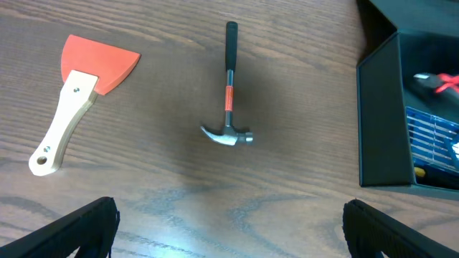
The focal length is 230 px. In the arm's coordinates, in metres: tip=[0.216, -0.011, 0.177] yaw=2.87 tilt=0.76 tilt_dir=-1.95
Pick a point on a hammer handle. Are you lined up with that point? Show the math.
Hammer handle: pixel (232, 25)
Spot straight below the gripper: (213, 204)
Error right in the picture ≈ 0.018 m
Error up in the picture ≈ 0.249 m
Picture right, in the arm's axes = (cos(yaw), sin(yaw)) = (cos(2.87), sin(2.87)) = (-0.963, 0.268)
Picture up, in the arm's axes = (-sin(yaw), cos(yaw)) = (-0.268, -0.963)
Move = error right × picture right + error up × picture up = 0.018 × (-0.963, 0.268) + 0.249 × (-0.268, -0.963) = (-0.084, -0.235) m
Target = tip + move = (0.216, -0.011) + (-0.084, -0.235) = (0.132, -0.246) m
Length of the move = √((-0.084)² + (-0.235)²) = 0.250 m
Lined up (within 0.02 m)? 0.250 ≥ 0.02, so no
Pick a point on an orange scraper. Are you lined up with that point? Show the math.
Orange scraper: pixel (97, 64)
Spot straight below the gripper: (213, 204)
Error right in the picture ≈ -0.155 m
Error up in the picture ≈ 0.170 m
Picture right, in the arm's axes = (cos(yaw), sin(yaw)) = (cos(2.87), sin(2.87)) = (-0.963, 0.268)
Picture up, in the arm's axes = (-sin(yaw), cos(yaw)) = (-0.268, -0.963)
Move = error right × picture right + error up × picture up = -0.155 × (-0.963, 0.268) + 0.170 × (-0.268, -0.963) = (0.104, -0.205) m
Target = tip + move = (0.216, -0.011) + (0.104, -0.205) = (0.320, -0.216) m
Length of the move = √(0.104² + (-0.205)²) = 0.230 m
Lined up (within 0.02 m)? 0.230 ≥ 0.02, so no
